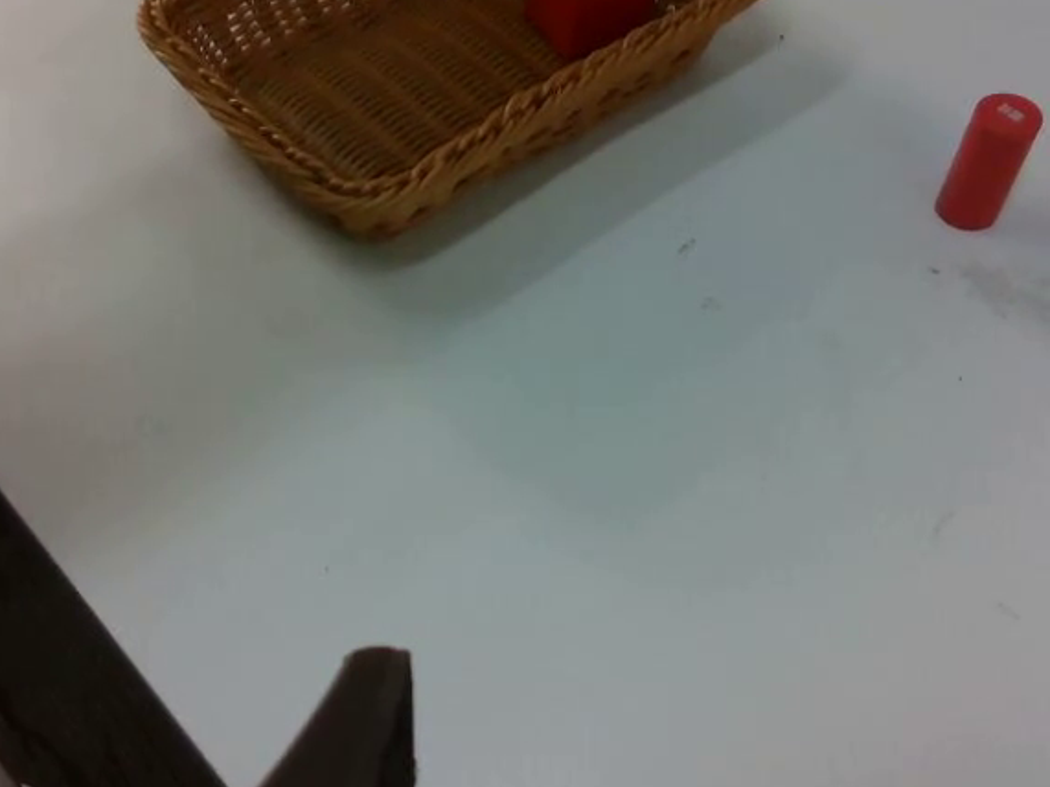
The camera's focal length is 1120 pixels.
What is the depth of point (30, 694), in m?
1.211
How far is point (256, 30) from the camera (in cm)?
58.7
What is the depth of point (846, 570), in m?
0.432
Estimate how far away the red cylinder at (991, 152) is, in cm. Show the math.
True span ≈ 6.5 cm
Edge pixels: (956, 227), (1018, 96)
Apparent span = √((1018 − 956)² + (227 − 96)²) = 145 px
Depth = focal length × true span / apparent span = 1120 × 6.5 / 145 = 50.2 cm
